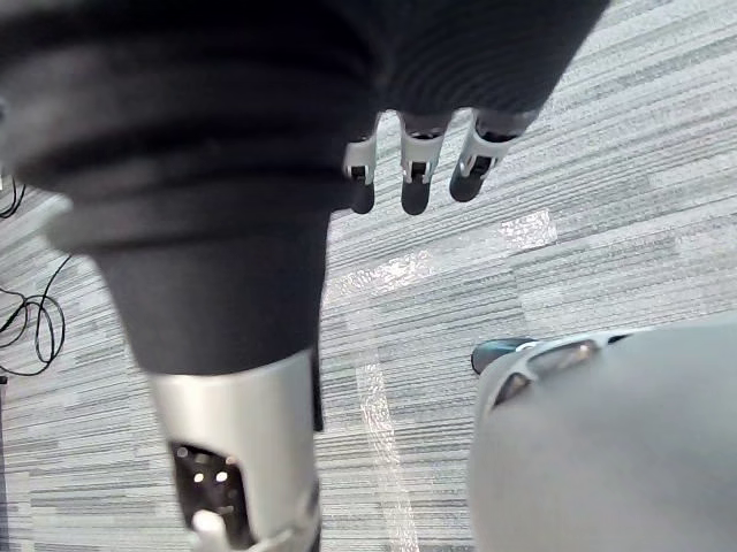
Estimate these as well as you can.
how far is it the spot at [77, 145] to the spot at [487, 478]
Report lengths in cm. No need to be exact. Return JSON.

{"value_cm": 16}

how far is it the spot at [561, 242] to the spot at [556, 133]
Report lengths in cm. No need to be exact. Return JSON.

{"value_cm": 17}

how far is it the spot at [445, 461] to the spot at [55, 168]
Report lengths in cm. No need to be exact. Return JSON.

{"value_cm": 61}

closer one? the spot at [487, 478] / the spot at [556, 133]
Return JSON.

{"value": "spot at [487, 478]"}

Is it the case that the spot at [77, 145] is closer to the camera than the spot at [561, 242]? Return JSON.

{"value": true}

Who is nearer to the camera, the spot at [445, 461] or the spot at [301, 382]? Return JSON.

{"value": "spot at [301, 382]"}

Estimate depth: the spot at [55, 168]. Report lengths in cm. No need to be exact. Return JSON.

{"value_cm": 5}

